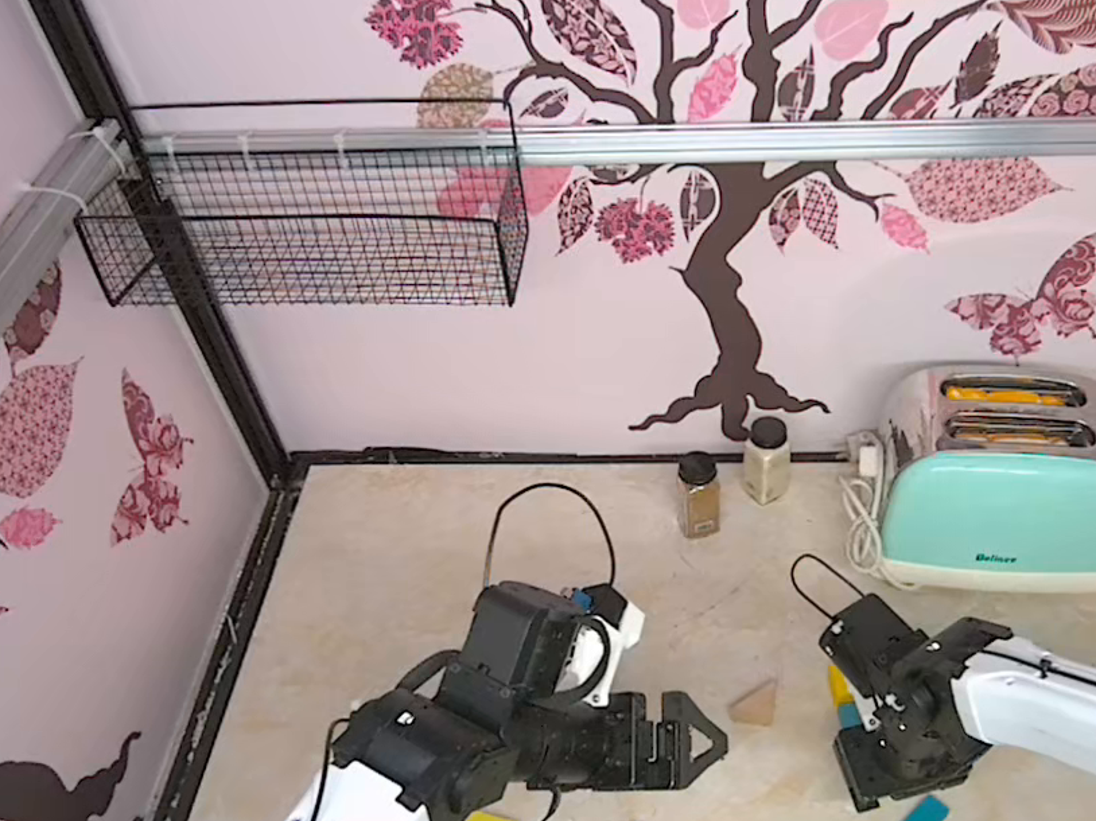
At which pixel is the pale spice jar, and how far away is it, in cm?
(768, 454), 113.3 cm
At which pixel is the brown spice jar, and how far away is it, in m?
(702, 501), 1.111 m
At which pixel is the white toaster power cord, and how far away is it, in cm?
(866, 454), 108.9 cm
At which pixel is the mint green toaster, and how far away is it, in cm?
(999, 479), 99.4 cm
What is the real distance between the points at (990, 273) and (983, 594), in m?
0.360
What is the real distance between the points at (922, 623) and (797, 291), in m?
0.403
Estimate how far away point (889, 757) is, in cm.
79.9
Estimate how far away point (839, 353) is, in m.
1.181
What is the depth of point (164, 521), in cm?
103.8
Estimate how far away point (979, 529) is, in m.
1.038
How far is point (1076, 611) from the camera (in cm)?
108.6
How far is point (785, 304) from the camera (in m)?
1.122
